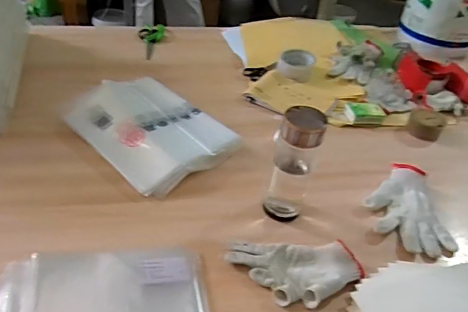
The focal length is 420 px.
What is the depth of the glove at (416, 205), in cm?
73.0
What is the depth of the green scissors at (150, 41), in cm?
116.4
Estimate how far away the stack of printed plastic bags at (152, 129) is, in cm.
84.7
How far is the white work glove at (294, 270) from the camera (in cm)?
62.0
